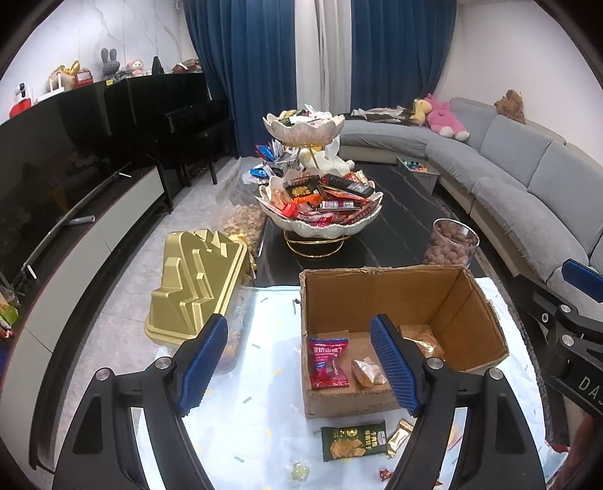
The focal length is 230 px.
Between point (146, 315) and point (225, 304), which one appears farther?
point (146, 315)

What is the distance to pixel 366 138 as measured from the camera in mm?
1587

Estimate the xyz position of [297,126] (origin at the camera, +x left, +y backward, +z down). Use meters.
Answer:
(0.004, -0.424, -0.266)

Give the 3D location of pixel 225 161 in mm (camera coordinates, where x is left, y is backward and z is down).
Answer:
(808, -2327, -1047)

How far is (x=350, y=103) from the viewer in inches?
81.75

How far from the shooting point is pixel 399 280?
0.278 m

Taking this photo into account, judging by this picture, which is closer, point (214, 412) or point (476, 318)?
point (476, 318)

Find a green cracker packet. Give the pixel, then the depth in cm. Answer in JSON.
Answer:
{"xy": [352, 439], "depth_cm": 22.8}

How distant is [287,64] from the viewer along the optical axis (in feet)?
5.627

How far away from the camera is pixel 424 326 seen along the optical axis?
35.0cm

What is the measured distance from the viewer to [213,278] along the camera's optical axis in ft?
0.998

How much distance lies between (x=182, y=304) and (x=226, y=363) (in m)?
0.125

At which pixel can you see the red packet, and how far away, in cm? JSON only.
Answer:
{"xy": [329, 362], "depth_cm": 29.4}

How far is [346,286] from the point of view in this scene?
0.930 feet

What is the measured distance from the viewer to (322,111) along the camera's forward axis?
6.789 ft

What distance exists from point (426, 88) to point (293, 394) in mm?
2915

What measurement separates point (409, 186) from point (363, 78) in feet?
6.346

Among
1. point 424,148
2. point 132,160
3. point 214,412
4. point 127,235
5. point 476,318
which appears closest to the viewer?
point 476,318

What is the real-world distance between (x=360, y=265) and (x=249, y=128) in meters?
2.292
